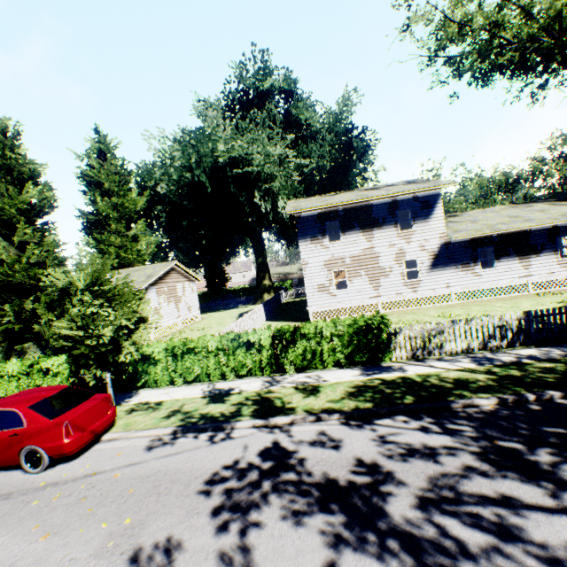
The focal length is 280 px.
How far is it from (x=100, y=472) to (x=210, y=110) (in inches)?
1609

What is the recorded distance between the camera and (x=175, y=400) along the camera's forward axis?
9695mm

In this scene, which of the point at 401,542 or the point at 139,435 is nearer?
the point at 401,542

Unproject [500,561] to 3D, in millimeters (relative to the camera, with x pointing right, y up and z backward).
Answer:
(2628, -3370, -3439)

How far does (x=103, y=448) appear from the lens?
7496 mm

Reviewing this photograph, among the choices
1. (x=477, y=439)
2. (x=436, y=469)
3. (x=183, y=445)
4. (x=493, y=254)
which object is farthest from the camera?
(x=493, y=254)

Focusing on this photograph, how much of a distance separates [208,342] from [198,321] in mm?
22546

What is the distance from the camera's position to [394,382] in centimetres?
859

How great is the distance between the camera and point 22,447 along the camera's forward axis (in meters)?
6.77

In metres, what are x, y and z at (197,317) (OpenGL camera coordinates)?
(-9.95, -3.93, -32.66)

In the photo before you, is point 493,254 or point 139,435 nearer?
point 139,435

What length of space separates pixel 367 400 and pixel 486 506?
3632 mm

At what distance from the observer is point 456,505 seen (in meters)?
4.28

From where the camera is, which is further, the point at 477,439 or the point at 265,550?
the point at 477,439

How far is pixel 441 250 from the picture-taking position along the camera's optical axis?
1981 cm

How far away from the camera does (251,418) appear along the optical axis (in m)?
7.68

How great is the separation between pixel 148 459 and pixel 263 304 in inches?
720

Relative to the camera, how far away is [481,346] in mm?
10172

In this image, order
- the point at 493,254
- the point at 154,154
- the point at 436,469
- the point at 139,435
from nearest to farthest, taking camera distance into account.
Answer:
the point at 436,469 → the point at 139,435 → the point at 493,254 → the point at 154,154

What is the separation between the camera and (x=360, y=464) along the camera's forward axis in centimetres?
546

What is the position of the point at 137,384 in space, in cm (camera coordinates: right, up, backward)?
(-576, -398, -1121)

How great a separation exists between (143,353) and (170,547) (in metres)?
8.20

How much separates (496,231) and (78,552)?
75.5ft
